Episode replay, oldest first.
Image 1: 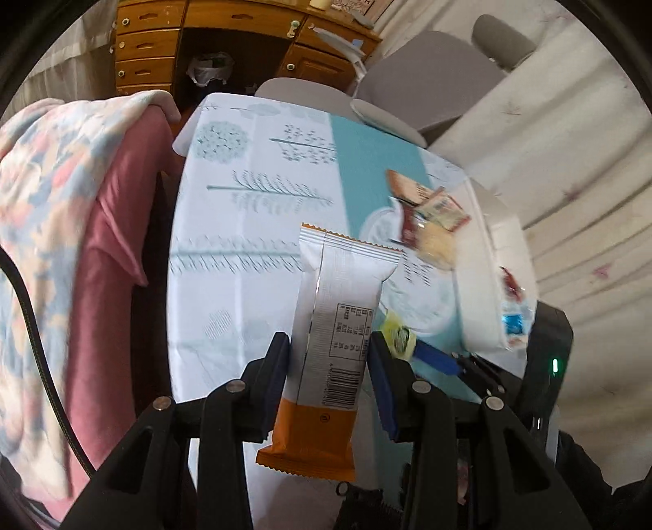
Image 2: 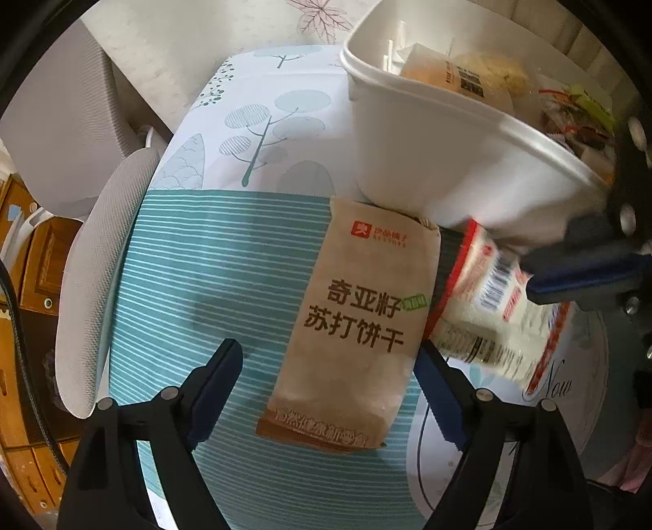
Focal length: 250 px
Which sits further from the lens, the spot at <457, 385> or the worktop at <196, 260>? The worktop at <196, 260> is further away.
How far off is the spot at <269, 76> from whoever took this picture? Somewhere near 0.160 metres.
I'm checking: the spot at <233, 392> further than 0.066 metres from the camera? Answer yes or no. yes
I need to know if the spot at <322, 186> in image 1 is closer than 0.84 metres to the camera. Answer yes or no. yes
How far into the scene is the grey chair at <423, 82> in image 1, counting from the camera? Estimated at 0.567 metres.
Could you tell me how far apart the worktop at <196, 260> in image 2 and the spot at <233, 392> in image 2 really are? I get 0.071 metres.
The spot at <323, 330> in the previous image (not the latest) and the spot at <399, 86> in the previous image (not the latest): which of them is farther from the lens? That would be the spot at <399, 86> in the previous image (not the latest).
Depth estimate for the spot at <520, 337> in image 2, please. The depth is 0.097 metres.
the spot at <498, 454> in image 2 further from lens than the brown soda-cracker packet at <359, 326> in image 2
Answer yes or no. no
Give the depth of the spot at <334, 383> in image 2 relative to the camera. I'd say 0.103 metres.
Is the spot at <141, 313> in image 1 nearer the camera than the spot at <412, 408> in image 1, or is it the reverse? The spot at <412, 408> in image 1, I think.
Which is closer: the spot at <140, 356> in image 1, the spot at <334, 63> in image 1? The closer one is the spot at <140, 356> in image 1.
